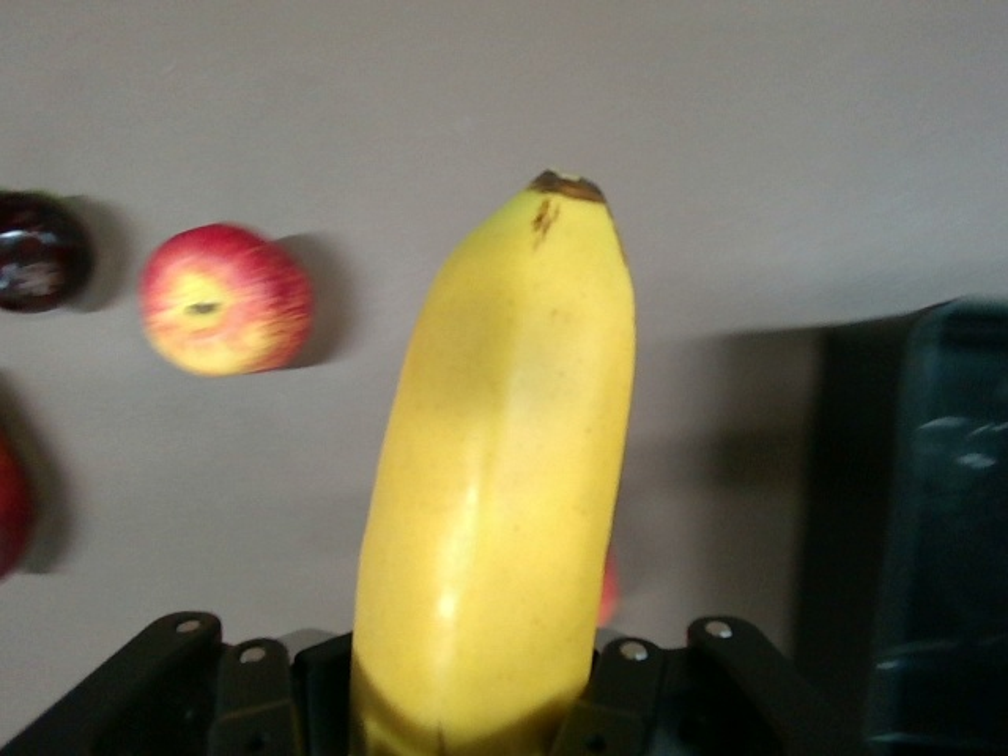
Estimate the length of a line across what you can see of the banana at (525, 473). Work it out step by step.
Physical span ≈ 4.3 cm
Endpoints: (381, 451), (618, 488)
Apparent span = √((618 − 381)² + (488 − 451)²) = 240 px
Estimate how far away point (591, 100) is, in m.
0.306
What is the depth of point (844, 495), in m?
0.273
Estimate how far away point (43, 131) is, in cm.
33.2
